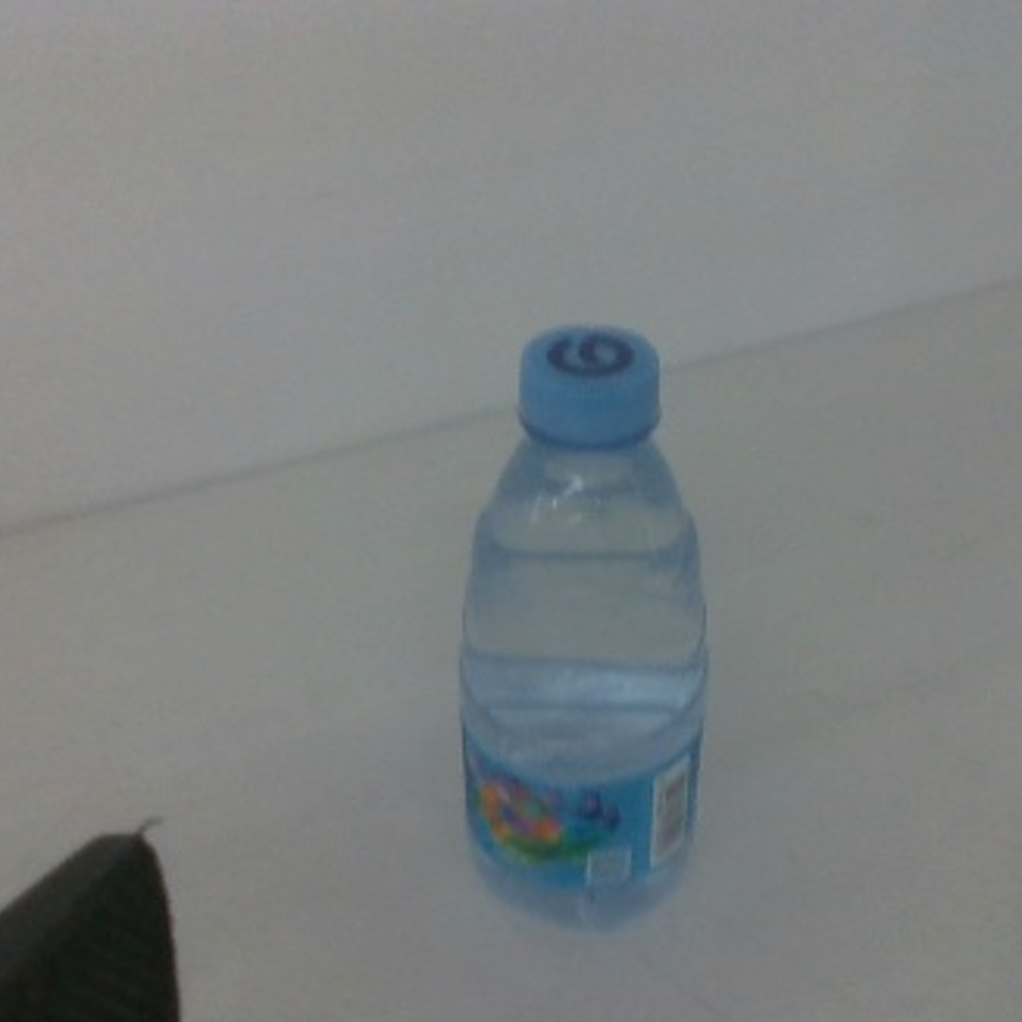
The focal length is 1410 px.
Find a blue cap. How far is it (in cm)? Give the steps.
Pixel: (589, 364)
Edges: (520, 385), (657, 385)
Size in the image = 657 - 520 = 137 px
Physical size ≈ 2.9 cm
Depth = focal length × physical size / size in the image = 1410 × 2.9 / 137 = 29.8 cm
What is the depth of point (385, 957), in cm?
38.6
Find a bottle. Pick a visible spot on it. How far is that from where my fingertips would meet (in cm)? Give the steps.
Where the fingertips would meet: at (616, 910), depth ≈ 11.9 cm
Bottle: at (589, 620), depth ≈ 32.3 cm
Ahead = object depth - fingertip depth = 32.3 - 11.9 = 20.4 cm
Right of the fingertips ≈ 0.0 cm
Down from the fingertips ≈ -1.7 cm
Distance = √(ahead² + right² + down²) = √(20.4² + 0.0² + (-1.7)²) = 20.5 cm
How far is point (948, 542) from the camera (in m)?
0.531
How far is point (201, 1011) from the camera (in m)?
0.374
